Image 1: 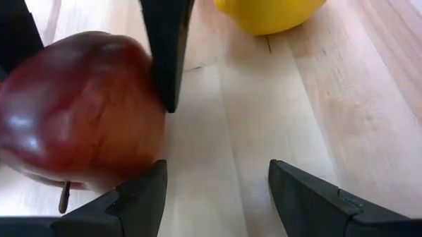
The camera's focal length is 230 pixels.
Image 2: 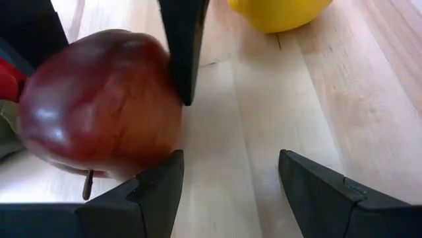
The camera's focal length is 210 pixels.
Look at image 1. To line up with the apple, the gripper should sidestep left.
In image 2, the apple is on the left.
